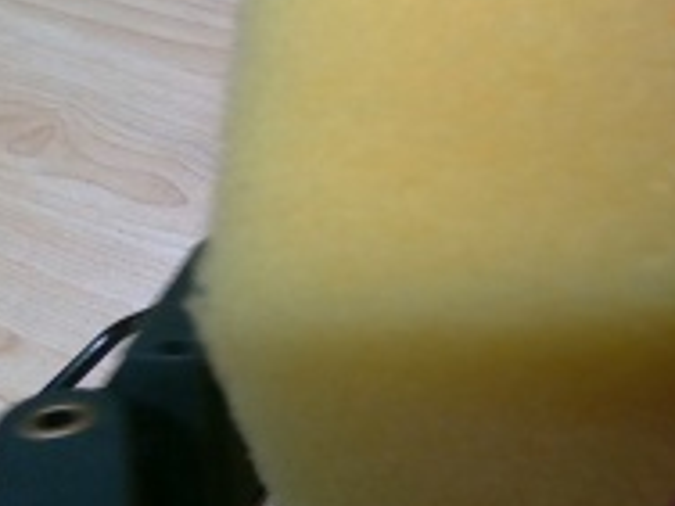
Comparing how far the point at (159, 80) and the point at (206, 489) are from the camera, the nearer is the point at (206, 489).
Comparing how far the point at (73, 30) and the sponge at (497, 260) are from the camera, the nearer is the sponge at (497, 260).
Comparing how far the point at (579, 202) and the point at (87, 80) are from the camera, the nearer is the point at (579, 202).
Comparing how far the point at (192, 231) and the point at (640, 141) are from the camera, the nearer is the point at (640, 141).
